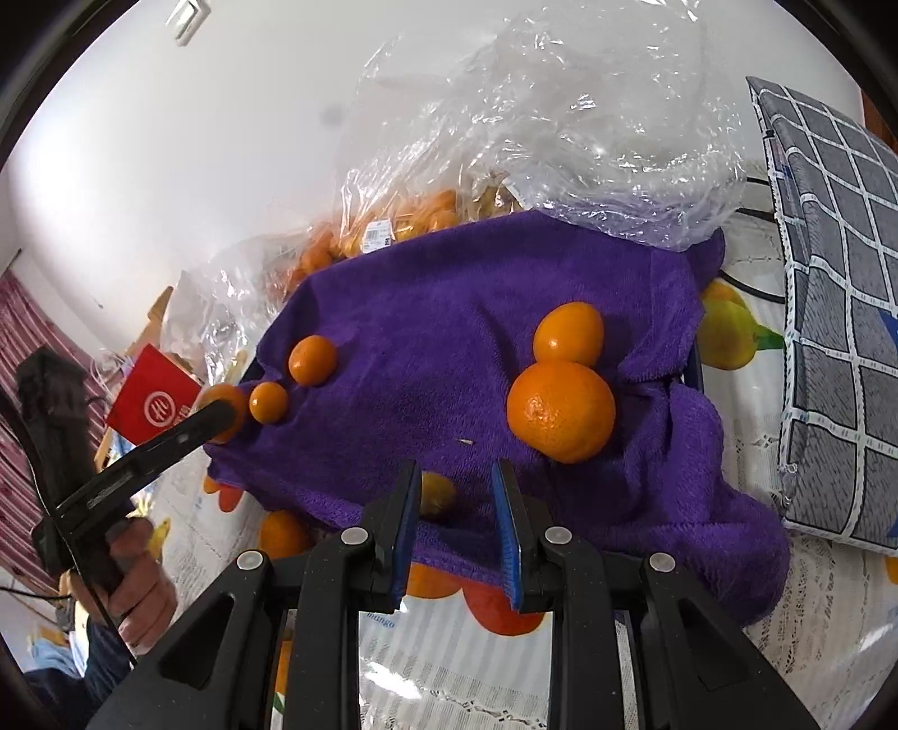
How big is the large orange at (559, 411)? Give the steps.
Actual size ~ 3.5 cm
Endpoints: (537, 449), (586, 368)
Size in pixels = sqrt((586 - 537)**2 + (449 - 368)**2) = 95 px
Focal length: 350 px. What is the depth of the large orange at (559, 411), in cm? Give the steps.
Distance from the camera = focal length * actual size / size in pixels = 350 * 3.5 / 95 = 12.9 cm
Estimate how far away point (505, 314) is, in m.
0.210
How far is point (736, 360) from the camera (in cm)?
12.9
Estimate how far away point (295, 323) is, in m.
0.311
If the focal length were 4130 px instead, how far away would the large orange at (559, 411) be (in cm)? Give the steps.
Distance from the camera = focal length * actual size / size in pixels = 4130 * 3.5 / 95 = 152.2 cm
